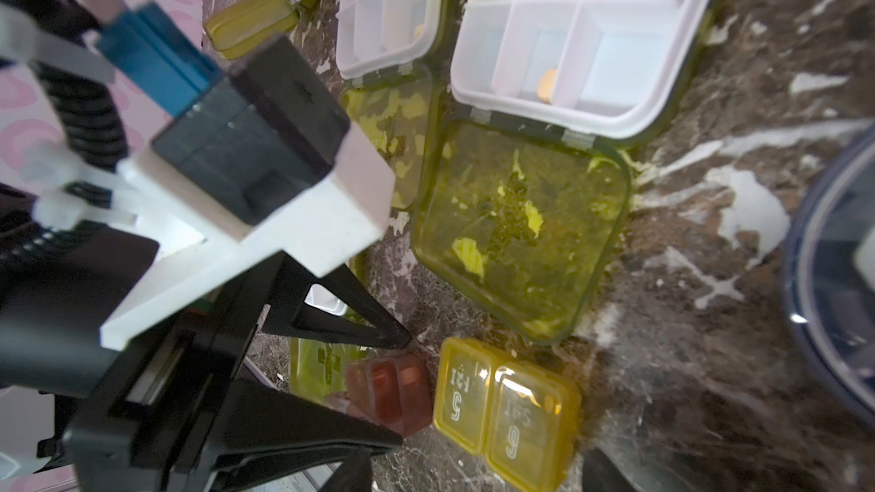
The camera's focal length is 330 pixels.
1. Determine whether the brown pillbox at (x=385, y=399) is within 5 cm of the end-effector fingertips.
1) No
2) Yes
1) No
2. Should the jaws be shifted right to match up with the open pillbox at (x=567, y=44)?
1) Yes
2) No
1) Yes
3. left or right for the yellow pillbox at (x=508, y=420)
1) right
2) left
1) right
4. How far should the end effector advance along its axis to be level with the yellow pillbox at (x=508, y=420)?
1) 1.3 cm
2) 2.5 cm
2) 2.5 cm
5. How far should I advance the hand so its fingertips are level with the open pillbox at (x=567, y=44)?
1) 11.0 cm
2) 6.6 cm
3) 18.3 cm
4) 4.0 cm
2) 6.6 cm
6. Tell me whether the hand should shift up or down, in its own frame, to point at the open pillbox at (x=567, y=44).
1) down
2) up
2) up
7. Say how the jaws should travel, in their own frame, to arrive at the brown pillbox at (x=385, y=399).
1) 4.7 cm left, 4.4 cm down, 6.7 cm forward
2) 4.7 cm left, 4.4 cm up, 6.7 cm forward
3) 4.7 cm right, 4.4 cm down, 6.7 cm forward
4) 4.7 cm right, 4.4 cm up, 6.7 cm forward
1) 4.7 cm left, 4.4 cm down, 6.7 cm forward
